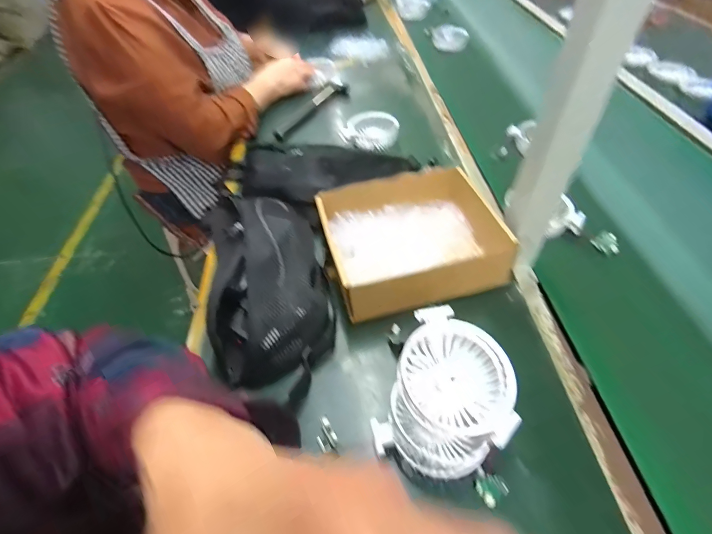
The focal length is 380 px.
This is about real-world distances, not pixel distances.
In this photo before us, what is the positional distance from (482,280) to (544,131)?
0.176 metres

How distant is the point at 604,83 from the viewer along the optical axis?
0.314m

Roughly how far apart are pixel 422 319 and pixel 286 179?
1.124ft

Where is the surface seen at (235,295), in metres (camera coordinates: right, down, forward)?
(-0.141, 0.033, 0.446)

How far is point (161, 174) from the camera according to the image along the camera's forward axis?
81.9cm

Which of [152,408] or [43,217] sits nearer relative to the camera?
[152,408]

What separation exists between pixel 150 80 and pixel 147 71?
0.014 m

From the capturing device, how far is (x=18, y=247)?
1863 millimetres

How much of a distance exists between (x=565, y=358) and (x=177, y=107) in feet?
2.267

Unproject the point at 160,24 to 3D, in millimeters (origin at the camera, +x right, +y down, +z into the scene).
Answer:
(-344, -426, 673)

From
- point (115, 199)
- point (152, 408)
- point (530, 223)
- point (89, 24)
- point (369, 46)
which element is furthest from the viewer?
point (115, 199)

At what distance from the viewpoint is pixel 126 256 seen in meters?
1.623

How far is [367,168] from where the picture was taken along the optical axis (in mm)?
599

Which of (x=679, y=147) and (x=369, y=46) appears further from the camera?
(x=369, y=46)

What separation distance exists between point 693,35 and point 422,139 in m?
0.872

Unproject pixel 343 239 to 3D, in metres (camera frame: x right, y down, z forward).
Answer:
(-0.016, -0.038, 0.523)

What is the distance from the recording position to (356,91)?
0.867 m

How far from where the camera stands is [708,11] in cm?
103.3

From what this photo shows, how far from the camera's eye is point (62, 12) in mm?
629

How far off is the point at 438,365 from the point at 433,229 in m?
0.246

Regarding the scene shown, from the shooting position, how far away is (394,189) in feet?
1.754

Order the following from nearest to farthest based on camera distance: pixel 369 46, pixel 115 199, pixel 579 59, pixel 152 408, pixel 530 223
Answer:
pixel 152 408 → pixel 579 59 → pixel 530 223 → pixel 369 46 → pixel 115 199
